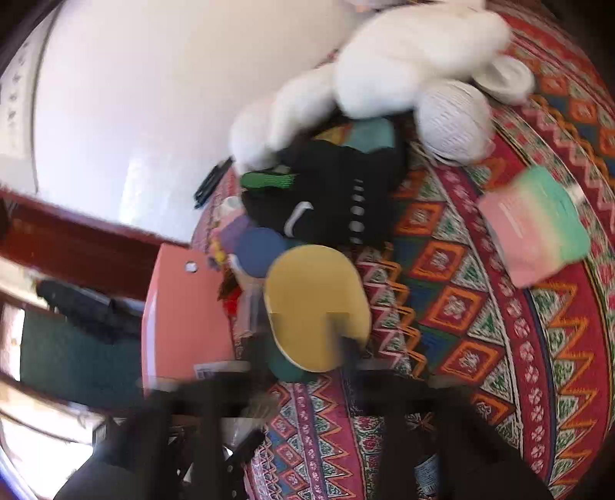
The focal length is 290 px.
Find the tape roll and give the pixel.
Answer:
(315, 296)

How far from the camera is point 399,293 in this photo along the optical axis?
0.208 meters

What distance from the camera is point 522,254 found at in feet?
0.443

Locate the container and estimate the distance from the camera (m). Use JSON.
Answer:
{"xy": [180, 307], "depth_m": 0.377}

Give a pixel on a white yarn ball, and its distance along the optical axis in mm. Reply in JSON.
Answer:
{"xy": [454, 119], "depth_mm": 154}

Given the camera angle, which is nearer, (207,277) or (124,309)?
(207,277)

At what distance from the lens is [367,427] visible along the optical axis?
19.3 cm

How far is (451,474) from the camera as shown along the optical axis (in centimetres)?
3.9

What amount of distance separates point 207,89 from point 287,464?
2.562 ft

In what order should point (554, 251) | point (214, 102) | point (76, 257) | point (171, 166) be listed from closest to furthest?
point (554, 251) < point (214, 102) < point (171, 166) < point (76, 257)

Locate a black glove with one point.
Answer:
[330, 200]

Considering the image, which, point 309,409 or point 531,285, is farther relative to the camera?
point 309,409

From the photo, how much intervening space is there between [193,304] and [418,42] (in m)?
0.431

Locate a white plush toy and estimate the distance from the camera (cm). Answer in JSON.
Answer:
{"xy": [404, 53], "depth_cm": 18.2}

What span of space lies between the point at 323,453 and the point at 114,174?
0.949m

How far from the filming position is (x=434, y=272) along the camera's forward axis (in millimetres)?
189

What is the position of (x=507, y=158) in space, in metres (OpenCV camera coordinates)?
(0.139, -0.078, 0.158)

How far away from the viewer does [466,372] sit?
151 millimetres

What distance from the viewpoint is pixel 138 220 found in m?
0.919

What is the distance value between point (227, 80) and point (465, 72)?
0.610m

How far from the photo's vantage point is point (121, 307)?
1.583 m

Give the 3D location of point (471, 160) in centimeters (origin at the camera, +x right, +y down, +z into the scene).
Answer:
(11.6, -7.8, 17.4)

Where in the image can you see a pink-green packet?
[534,227]
